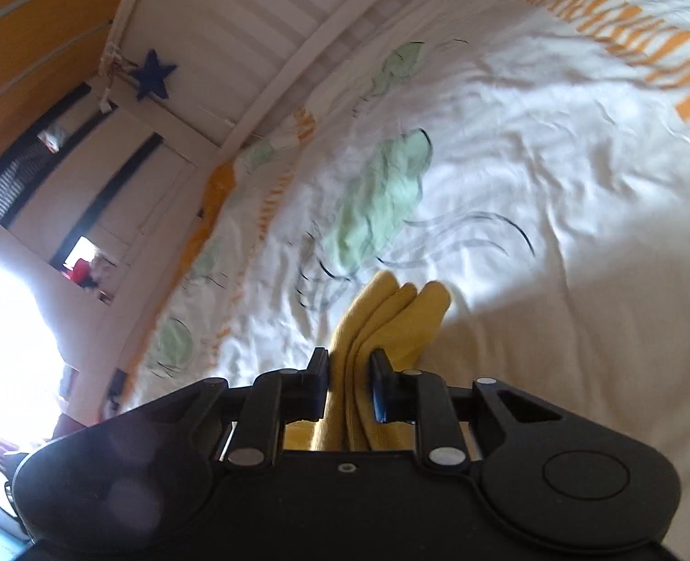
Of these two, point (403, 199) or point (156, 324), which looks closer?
point (403, 199)

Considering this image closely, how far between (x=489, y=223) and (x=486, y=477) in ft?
0.793

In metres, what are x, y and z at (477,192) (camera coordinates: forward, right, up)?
(0.285, 0.119, 0.079)

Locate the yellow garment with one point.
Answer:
(390, 317)

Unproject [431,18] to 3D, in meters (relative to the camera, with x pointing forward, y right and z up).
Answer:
(0.700, 0.231, 0.710)

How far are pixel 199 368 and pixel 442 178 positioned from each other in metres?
0.630

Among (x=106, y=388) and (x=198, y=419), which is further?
(x=106, y=388)

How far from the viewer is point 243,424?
67 millimetres

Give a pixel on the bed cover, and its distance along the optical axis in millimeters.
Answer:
(550, 171), 226 millimeters

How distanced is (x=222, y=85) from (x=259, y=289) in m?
0.984

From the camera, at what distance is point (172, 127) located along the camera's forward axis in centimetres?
123.3

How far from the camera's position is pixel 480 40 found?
1.492ft

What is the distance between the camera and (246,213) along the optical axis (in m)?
0.920

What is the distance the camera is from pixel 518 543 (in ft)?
0.111

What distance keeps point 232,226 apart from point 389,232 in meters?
0.641

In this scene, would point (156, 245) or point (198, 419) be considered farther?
point (156, 245)

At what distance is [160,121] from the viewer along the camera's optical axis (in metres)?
1.195

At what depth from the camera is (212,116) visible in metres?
1.250

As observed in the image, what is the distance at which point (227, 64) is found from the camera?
1.046 m
